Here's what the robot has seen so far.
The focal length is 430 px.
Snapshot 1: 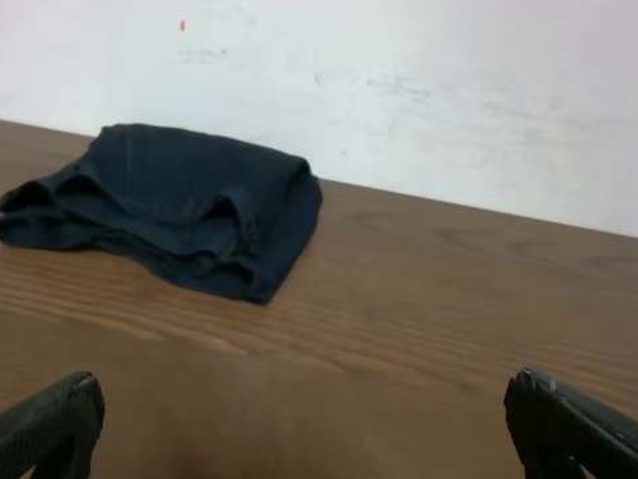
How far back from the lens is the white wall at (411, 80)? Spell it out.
Fifty-six centimetres
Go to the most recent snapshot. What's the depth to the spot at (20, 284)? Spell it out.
Thirty-four centimetres
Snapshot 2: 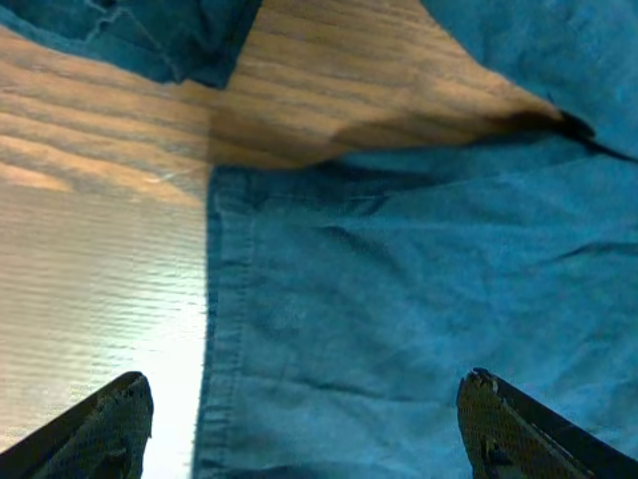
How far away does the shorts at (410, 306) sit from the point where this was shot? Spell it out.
Twenty-three centimetres
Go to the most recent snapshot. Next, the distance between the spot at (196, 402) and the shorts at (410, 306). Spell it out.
Twelve centimetres
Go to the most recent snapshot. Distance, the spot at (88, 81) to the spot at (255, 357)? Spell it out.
Fifteen centimetres
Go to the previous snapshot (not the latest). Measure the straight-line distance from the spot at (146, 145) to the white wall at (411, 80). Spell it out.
Thirty-four centimetres
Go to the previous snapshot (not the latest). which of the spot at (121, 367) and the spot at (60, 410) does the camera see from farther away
The spot at (121, 367)
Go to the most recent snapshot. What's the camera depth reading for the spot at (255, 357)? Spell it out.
Twenty-two centimetres
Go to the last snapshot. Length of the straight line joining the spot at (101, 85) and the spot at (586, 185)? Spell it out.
Twenty-five centimetres
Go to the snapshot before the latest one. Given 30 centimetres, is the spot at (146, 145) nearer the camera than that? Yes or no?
No
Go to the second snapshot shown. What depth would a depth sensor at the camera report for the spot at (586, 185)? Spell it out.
Twenty-four centimetres
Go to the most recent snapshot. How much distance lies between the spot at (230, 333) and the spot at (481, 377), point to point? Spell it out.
Fifteen centimetres
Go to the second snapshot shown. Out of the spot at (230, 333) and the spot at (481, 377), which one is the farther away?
The spot at (230, 333)
